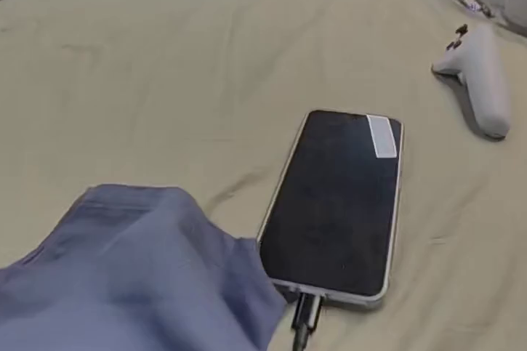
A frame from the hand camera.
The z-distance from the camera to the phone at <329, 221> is 0.227 meters.
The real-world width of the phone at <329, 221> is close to 0.072 meters.
